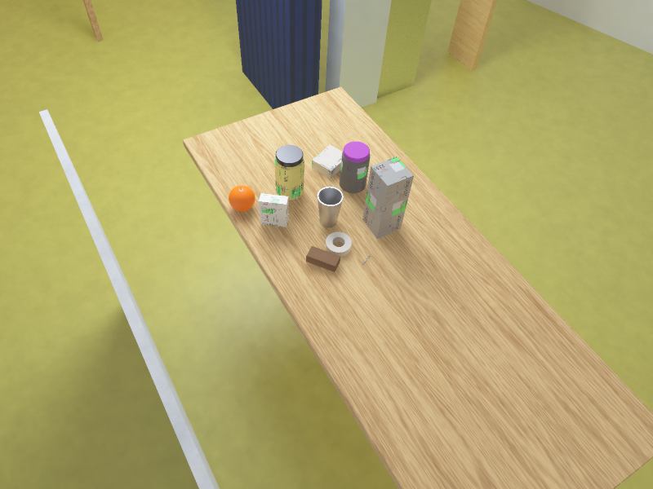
* **estimated depth of the box at (328,161):** 152 cm
* **measured distance the box at (328,161) to the cup at (327,211):** 23 cm
* **distance camera to the cup at (327,211):** 135 cm
* **true distance the jar at (354,167) to pixel (346,135):** 27 cm
